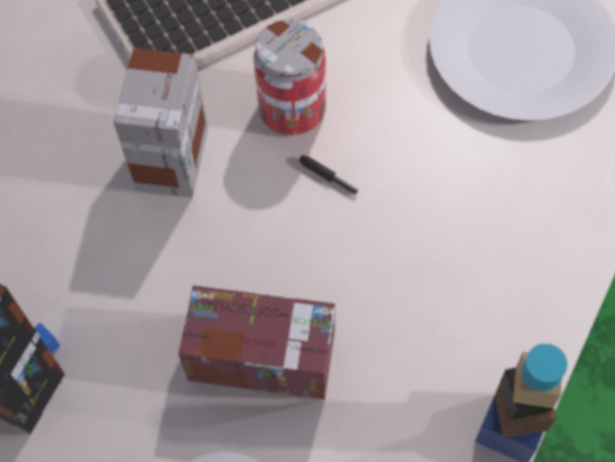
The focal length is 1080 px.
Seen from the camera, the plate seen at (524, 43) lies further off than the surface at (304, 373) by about 22.8 centimetres.
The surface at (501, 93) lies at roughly 113.3 centimetres from the camera.
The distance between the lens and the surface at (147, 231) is 107.7 centimetres.
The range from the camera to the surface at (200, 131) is 108.9 centimetres.
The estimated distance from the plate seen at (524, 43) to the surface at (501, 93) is 7.1 centimetres.
